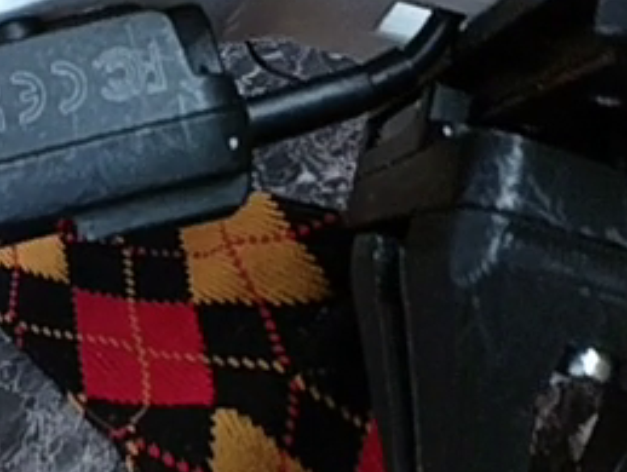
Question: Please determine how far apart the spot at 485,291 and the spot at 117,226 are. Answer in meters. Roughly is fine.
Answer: around 0.04 m

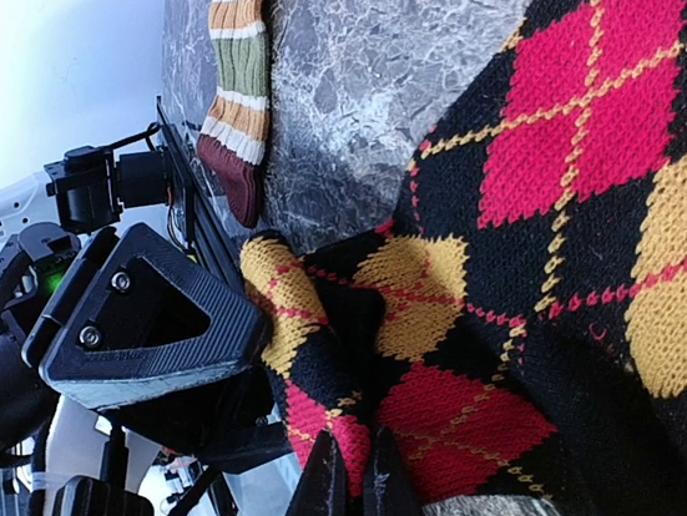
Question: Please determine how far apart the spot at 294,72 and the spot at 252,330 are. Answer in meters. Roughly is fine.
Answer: around 0.11 m

